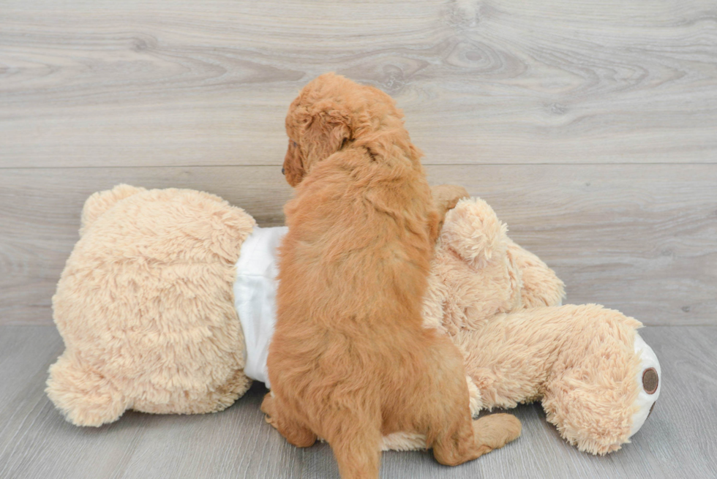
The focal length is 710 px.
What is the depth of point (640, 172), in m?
0.936
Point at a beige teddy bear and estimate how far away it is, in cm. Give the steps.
Pixel: (218, 321)
Edges: (55, 295), (652, 356)
Apparent size = √((652 − 55)² + (356 − 295)²) = 600 px
Actual size ≈ 68.0 cm
Depth = focal length × actual size / apparent size = 710 × 68.0 / 600 = 80.5 cm
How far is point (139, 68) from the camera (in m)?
0.895
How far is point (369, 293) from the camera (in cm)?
66.5
